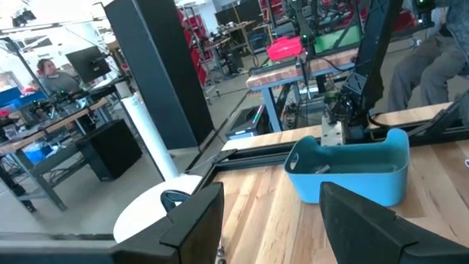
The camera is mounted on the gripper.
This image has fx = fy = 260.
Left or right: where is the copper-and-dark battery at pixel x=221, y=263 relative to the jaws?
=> left
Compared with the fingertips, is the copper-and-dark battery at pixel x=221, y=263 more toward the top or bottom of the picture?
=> bottom
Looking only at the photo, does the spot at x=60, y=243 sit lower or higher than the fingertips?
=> lower
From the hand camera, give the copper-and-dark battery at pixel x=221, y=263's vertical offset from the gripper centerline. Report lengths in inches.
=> 10.4 down
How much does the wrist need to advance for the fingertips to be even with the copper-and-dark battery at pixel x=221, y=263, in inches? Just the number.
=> 9.4
